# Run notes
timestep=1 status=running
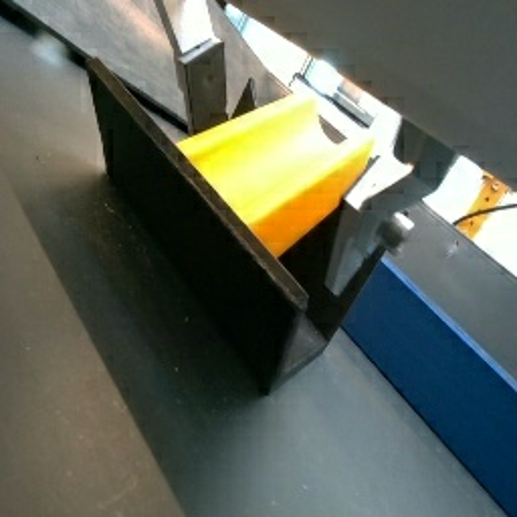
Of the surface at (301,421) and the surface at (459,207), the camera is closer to the surface at (301,421).
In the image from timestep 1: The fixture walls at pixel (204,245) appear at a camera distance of 111 mm.
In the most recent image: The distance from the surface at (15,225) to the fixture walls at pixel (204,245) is 57 mm.
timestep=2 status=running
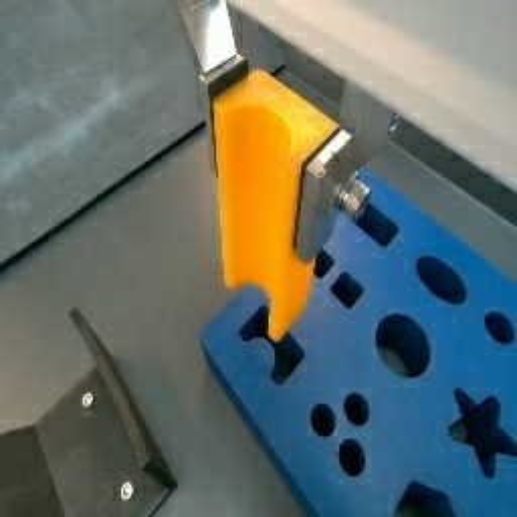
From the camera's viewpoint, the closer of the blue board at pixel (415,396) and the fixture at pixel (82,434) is the blue board.
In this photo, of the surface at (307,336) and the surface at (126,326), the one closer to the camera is the surface at (307,336).
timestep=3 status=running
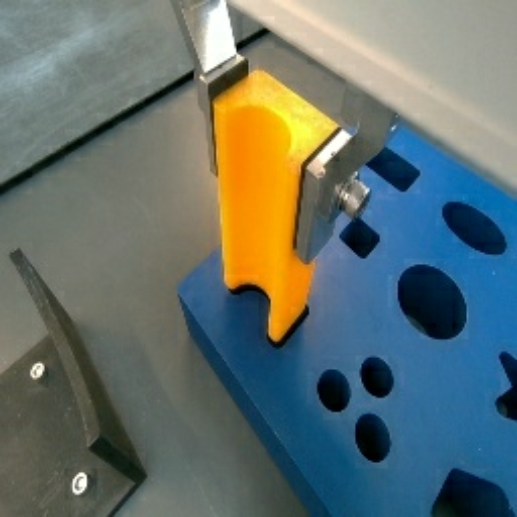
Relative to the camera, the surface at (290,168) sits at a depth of 115 mm.
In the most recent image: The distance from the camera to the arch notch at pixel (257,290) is 209 mm.
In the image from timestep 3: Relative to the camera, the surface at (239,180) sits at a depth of 154 mm.
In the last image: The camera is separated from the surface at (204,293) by 212 mm.
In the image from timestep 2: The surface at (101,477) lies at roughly 261 mm from the camera.
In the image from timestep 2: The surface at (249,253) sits 184 mm from the camera.
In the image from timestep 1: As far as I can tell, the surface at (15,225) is 94 mm from the camera.
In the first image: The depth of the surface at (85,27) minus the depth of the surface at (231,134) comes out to 144 mm.
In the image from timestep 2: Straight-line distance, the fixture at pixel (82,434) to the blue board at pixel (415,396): 280 mm.
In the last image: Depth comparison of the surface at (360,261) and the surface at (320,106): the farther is the surface at (320,106).
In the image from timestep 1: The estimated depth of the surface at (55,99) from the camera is 189 mm.
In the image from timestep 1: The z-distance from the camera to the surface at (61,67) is 245 mm.
